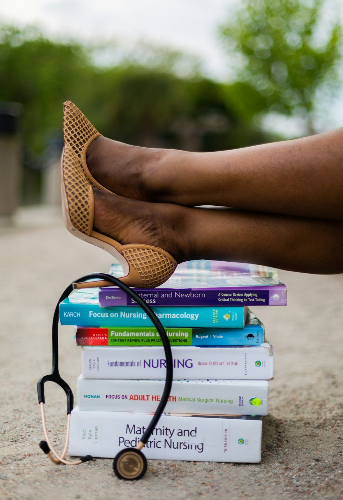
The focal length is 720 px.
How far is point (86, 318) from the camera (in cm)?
105.2
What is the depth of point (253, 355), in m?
1.038
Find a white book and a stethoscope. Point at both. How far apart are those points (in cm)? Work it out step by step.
White book: pixel (166, 437), depth: about 103.8 cm
Stethoscope: pixel (127, 456), depth: about 98.3 cm
Difference across the image: about 5.5 cm
Depth difference = 103.8 - 98.3 = 5.5 cm
Total distance = sqrt(difference across the image^2 + depth difference^2) = sqrt(5.5^2 + 5.5^2) = 7.8 cm
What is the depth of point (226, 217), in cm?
111.3
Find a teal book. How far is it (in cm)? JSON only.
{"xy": [173, 336], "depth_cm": 105.2}
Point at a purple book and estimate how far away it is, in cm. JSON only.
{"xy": [207, 287], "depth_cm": 103.9}
